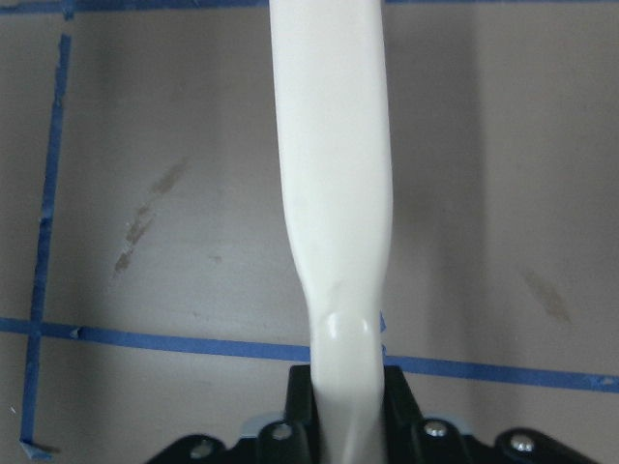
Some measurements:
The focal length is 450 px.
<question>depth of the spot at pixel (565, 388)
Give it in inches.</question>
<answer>11</answer>
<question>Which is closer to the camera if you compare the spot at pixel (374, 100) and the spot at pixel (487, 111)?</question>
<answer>spot at pixel (374, 100)</answer>
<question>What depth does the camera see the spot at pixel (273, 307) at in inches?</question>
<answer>12</answer>
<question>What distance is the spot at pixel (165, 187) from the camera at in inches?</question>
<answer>13</answer>
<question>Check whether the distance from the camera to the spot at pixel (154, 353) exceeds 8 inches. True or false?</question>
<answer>true</answer>
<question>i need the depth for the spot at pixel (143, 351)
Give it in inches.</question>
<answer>13</answer>
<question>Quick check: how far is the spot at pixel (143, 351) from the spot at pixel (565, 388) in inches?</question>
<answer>11</answer>
